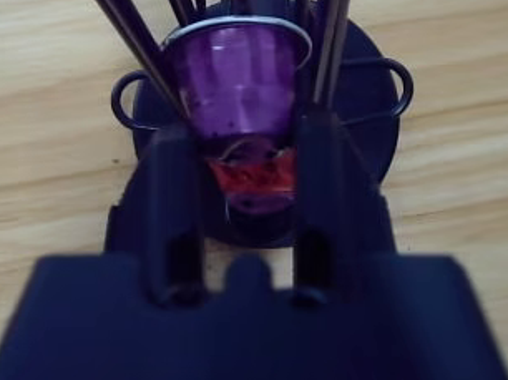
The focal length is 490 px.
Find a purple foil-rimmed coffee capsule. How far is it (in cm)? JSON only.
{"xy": [236, 63], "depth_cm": 11.2}
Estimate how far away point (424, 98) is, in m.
0.209
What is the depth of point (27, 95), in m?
0.219
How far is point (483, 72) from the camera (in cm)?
21.1
